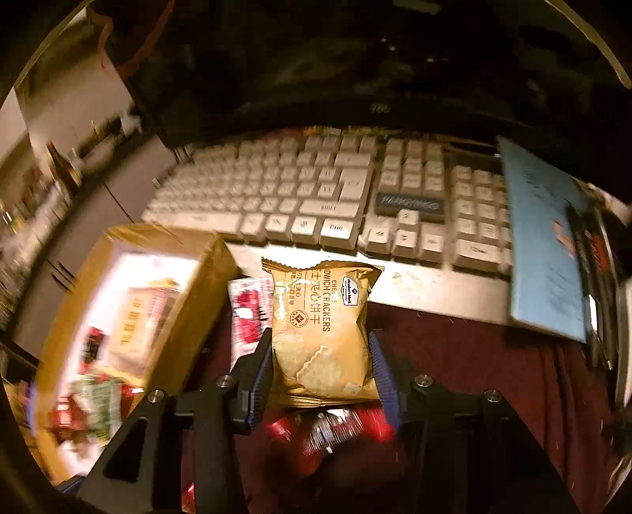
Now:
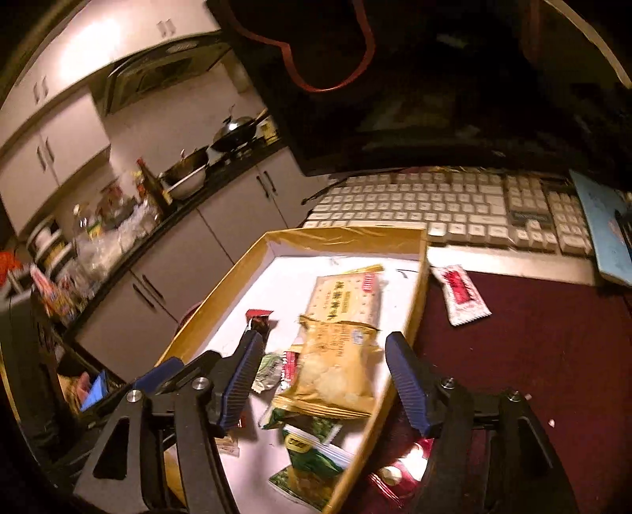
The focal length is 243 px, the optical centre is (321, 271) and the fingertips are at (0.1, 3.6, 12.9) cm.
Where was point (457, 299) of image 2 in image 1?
[244, 336]
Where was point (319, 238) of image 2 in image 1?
[144, 237]
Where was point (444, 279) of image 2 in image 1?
[236, 303]
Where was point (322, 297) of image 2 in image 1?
[122, 316]
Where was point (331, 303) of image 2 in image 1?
[126, 327]
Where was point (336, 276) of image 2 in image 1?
[138, 289]
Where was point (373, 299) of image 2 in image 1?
[153, 325]
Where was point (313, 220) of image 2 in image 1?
[149, 209]
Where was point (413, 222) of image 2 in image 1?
[227, 213]
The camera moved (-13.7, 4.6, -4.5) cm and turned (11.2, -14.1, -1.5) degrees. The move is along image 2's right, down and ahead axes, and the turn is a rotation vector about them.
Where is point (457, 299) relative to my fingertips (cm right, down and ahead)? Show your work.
Match in image 1: (244, 336)
Lens distortion: too large to triangulate
Depth ≈ 19.0 cm
Right of the camera ≈ 12.0 cm
Down from the camera ≈ 2.5 cm
Offset = (right, down, depth) - fingertips = (12.0, 2.5, 19.0) - (0.1, 3.6, 12.9) = (11.9, -1.1, 6.1) cm
Between the fingers? no
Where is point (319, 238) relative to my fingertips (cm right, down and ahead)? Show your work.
Match in image 1: (144, 237)
Lens distortion: too large to triangulate
Depth ≈ 30.2 cm
Right of the camera = (x - centre x) * depth / focal length = (319 - 321) * 30.2 / 243 = -0.2 cm
Down from the camera = (y - centre y) * depth / focal length = (238 - 271) * 30.2 / 243 = -4.1 cm
Offset = (right, down, depth) - fingertips = (-0.2, -4.1, 30.2) - (0.1, 3.6, 12.9) = (-0.3, -7.7, 17.3) cm
Between the fingers? no
